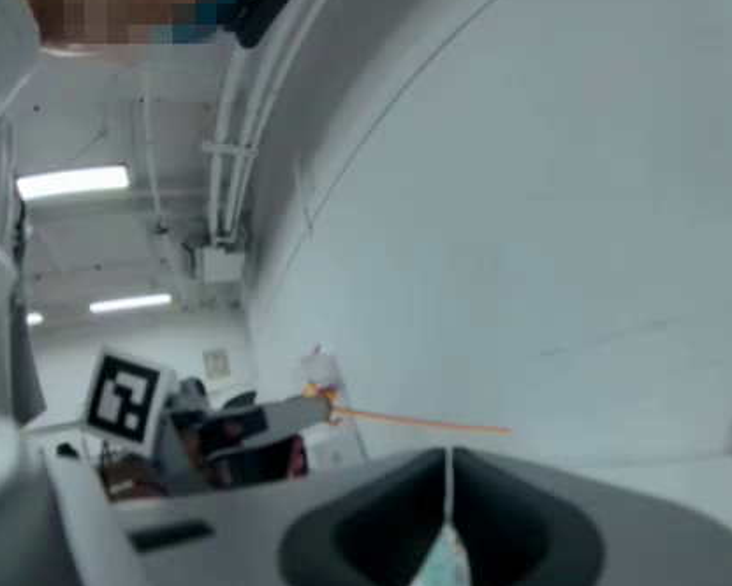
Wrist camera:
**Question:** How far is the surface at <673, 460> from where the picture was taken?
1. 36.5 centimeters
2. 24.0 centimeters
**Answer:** 2

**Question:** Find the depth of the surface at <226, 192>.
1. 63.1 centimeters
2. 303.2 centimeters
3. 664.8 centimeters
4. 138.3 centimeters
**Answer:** 2

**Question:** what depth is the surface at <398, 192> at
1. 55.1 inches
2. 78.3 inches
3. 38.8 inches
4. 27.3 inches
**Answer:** 3

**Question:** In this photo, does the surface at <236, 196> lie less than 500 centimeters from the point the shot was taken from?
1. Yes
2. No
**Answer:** 1

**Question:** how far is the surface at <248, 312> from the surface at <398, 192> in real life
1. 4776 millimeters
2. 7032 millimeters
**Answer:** 1

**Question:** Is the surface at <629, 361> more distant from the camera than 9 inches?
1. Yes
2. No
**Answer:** 1

